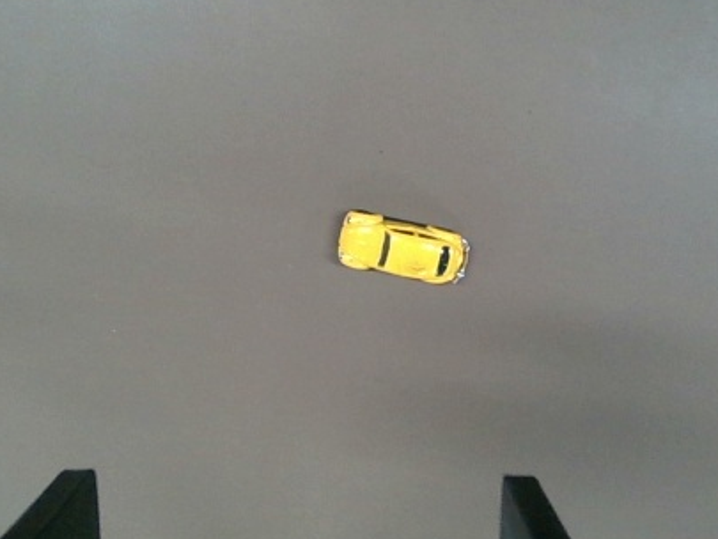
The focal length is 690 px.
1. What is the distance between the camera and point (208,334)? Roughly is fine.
62 cm
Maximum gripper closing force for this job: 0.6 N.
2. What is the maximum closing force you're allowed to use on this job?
The maximum closing force for this job is 0.6 N.
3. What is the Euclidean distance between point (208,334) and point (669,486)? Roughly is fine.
45 cm
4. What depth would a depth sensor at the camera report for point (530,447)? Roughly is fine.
64 cm
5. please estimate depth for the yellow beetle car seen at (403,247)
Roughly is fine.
56 cm
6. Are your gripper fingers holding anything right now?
No, they're empty.
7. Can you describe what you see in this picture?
A small toy car lies on a plain grey surface, with two dark gripper fingertips showing at the bottom edge.
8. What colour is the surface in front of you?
Grey.
